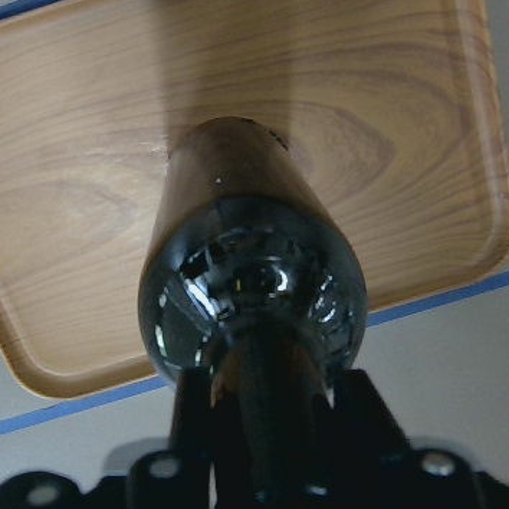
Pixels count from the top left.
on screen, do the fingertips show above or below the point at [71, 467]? above
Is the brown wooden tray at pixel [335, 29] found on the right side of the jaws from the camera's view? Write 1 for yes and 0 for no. 1
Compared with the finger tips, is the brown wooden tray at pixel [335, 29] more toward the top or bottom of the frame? top
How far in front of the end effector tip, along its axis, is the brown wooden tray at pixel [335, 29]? 20.0 cm
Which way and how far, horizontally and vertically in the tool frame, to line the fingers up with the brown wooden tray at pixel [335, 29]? right 4.5 cm and up 11.0 cm
